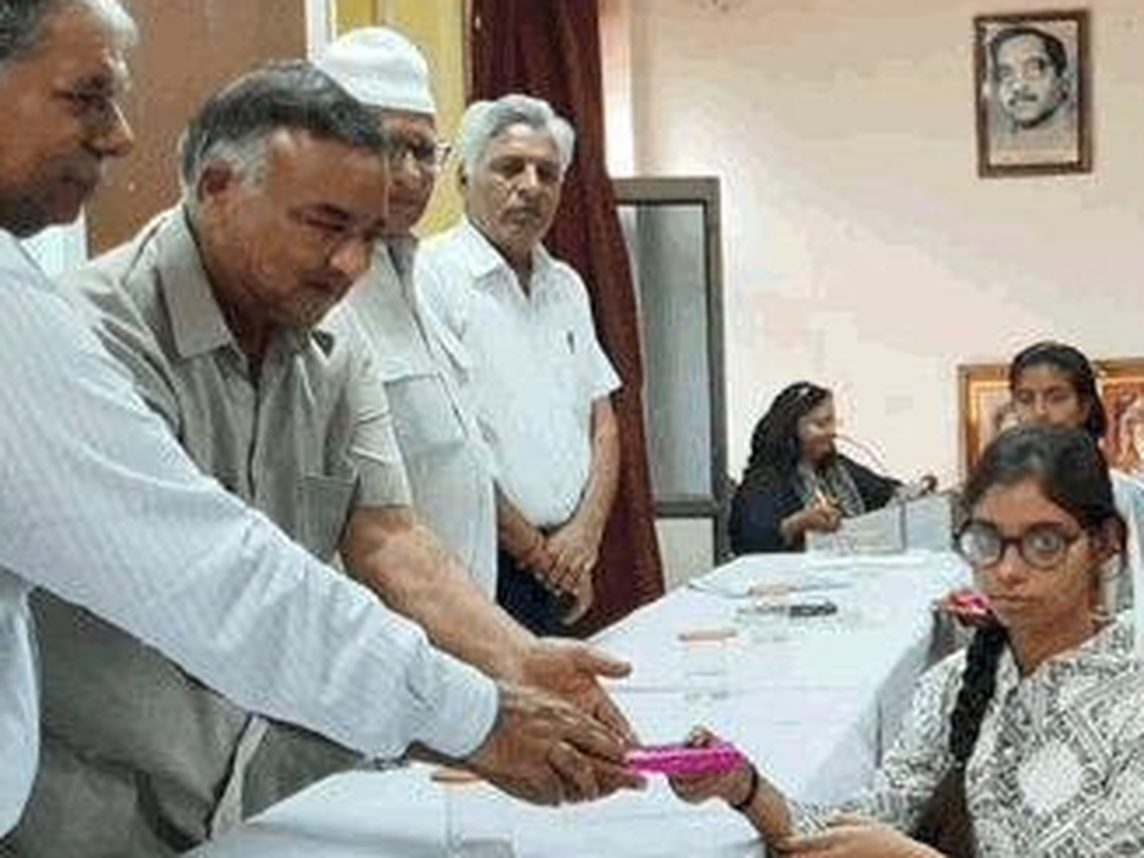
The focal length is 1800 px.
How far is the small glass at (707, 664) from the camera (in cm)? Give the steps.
Opposite edges: (706, 628), (706, 700)
Physical size: about 10.2 cm
Size in pixels = 700 - 628 = 72 px
Depth = focal length * physical size / size in pixels = 1800 * 10.2 / 72 = 255.0 cm
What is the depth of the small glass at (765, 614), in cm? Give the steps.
Opposite edges: (765, 584), (765, 645)
Physical size: about 10.9 cm
Size in pixels = 645 - 584 = 61 px
Depth = focal length * physical size / size in pixels = 1800 * 10.9 / 61 = 321.6 cm
